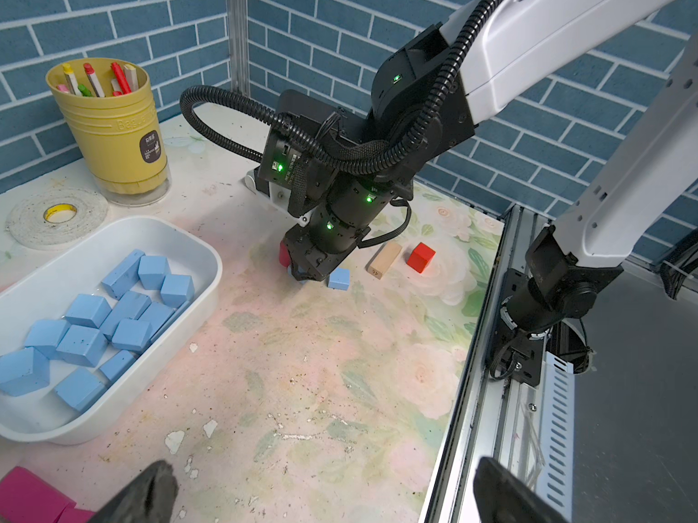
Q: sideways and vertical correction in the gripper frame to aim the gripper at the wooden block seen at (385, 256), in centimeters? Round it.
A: 10 cm right, 9 cm down.
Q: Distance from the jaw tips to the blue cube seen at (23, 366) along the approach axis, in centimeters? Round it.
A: 17 cm.
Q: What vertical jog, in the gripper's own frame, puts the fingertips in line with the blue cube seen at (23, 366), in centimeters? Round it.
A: 11 cm down.
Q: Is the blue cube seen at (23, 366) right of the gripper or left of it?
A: Left.
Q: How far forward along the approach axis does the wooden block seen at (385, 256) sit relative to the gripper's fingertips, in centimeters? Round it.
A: 40 cm.
